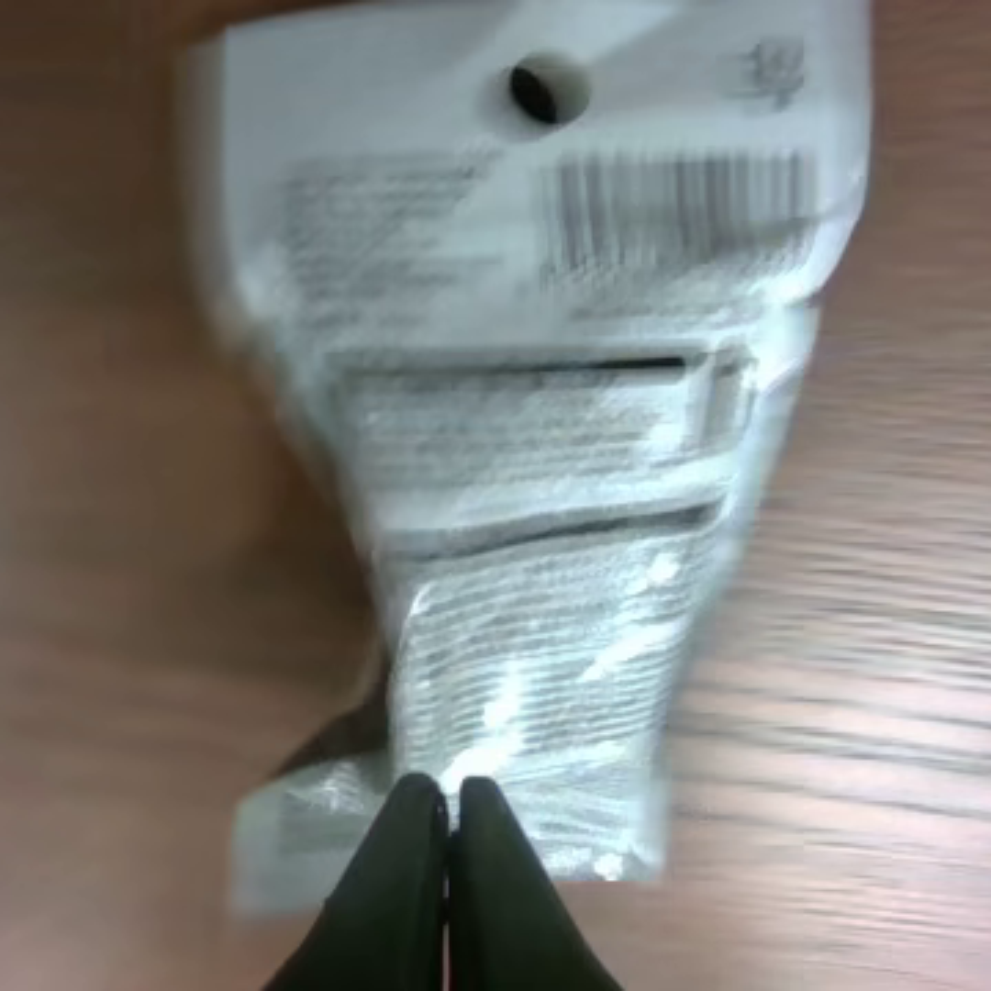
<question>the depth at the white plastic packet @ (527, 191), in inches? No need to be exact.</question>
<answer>It's 5 in away.</answer>
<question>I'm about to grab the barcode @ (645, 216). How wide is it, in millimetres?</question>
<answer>The barcode @ (645, 216): about 13 mm.</answer>
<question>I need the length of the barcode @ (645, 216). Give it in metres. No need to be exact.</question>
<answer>Roughly 0.03 m.</answer>
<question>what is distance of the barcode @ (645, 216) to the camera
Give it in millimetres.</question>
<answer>116 mm.</answer>
